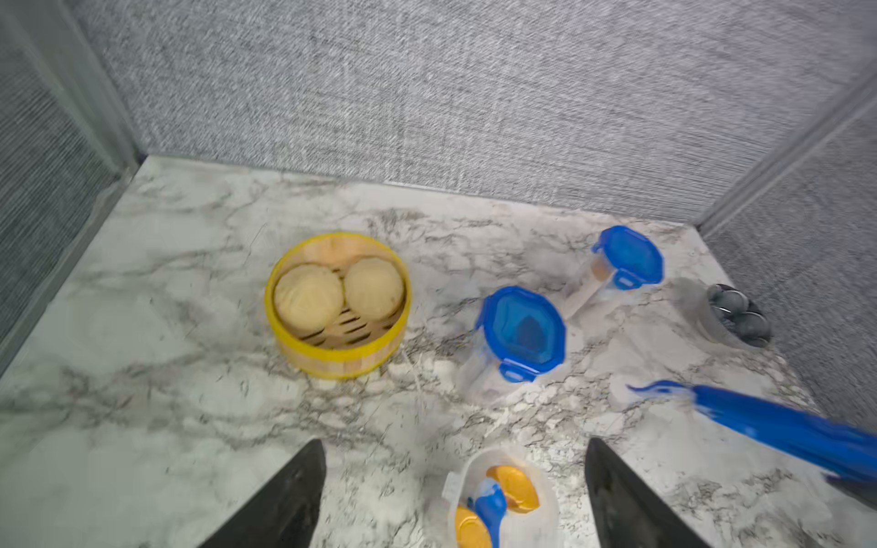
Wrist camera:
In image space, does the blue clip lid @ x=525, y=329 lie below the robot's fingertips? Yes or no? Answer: No.
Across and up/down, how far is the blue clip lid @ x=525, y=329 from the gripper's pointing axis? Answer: Right 7.3cm, down 8.3cm.
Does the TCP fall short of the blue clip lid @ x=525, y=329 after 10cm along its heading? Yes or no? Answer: Yes.
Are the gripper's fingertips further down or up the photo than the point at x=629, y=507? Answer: Up.
